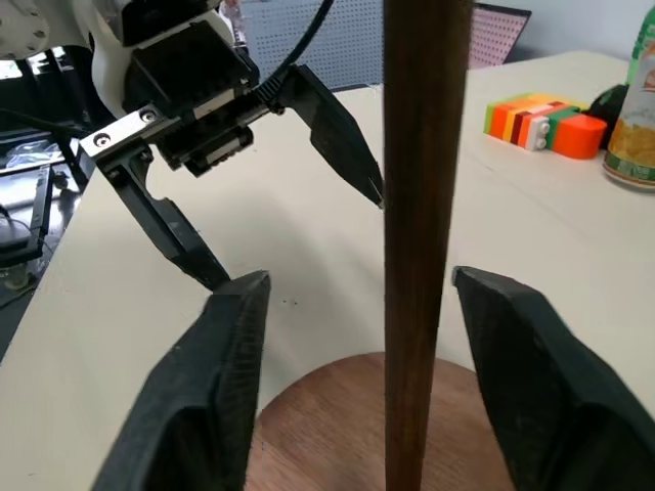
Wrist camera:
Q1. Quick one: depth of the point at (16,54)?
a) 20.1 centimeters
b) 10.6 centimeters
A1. a) 20.1 centimeters

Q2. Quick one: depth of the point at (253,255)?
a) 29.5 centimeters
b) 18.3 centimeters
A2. a) 29.5 centimeters

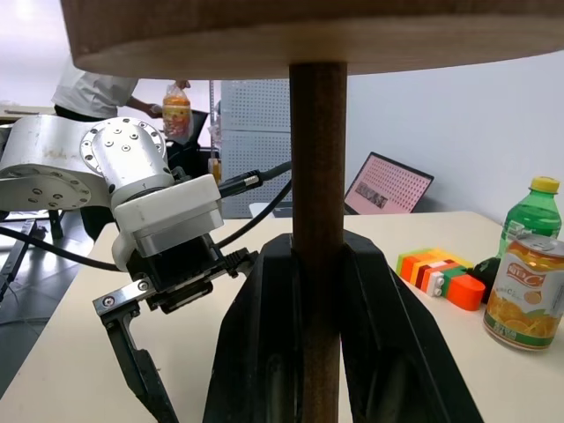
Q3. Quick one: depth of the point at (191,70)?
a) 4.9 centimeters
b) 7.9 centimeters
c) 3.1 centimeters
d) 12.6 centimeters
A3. b) 7.9 centimeters

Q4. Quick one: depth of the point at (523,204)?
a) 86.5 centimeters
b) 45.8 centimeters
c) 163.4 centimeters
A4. b) 45.8 centimeters

